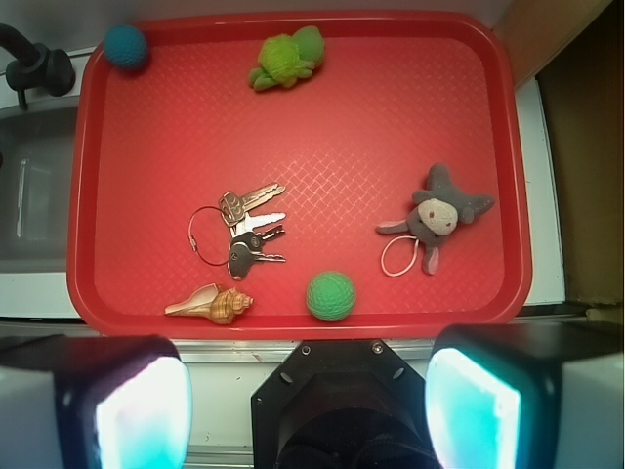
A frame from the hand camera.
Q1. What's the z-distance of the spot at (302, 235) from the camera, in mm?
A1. 290 millimeters.

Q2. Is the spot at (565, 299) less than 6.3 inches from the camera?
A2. No.

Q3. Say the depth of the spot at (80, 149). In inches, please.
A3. Depth: 11 inches.

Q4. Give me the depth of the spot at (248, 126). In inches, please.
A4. It's roughly 12 inches from the lens.

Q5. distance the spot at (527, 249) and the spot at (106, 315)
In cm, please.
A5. Approximately 38 centimeters.

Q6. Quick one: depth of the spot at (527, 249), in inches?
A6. Roughly 11 inches from the viewpoint.

